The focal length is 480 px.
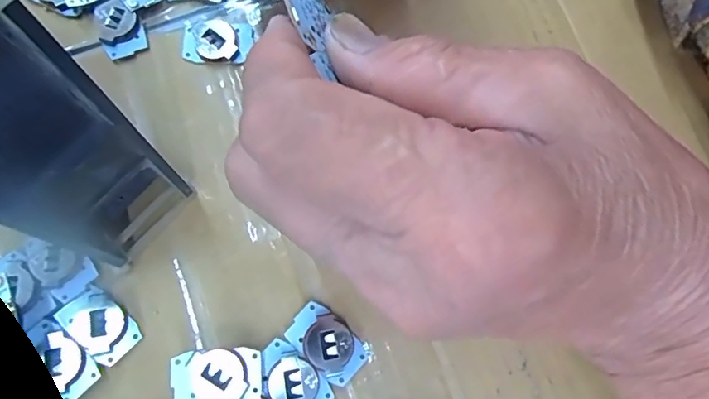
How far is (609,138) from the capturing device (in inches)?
3.99

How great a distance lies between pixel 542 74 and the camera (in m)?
0.109

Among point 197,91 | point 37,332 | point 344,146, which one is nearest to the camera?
point 344,146

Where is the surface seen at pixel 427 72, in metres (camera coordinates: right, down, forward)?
(0.018, -0.031, 0.118)

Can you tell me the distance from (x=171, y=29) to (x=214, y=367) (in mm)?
143

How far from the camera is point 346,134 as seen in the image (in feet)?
0.295

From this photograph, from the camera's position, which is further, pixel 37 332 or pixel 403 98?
pixel 37 332

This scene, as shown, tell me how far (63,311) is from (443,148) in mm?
161

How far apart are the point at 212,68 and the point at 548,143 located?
0.148 metres

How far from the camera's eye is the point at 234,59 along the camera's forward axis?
202 millimetres

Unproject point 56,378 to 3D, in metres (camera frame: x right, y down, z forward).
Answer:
(-0.103, 0.062, 0.168)

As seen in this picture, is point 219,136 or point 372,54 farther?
point 219,136

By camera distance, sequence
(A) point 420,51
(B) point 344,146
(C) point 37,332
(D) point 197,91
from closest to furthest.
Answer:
(B) point 344,146, (A) point 420,51, (C) point 37,332, (D) point 197,91

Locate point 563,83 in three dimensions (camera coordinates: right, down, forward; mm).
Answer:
(46, -26, 108)

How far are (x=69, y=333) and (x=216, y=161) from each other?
0.270 feet

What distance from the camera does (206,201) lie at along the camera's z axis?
19.3cm

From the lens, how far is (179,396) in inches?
6.39

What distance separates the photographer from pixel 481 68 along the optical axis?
115mm

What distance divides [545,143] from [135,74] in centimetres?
17.2

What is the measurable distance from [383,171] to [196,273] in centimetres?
12.4

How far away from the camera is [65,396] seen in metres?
0.169

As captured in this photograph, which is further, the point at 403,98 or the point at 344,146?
the point at 403,98

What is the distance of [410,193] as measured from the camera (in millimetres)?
87
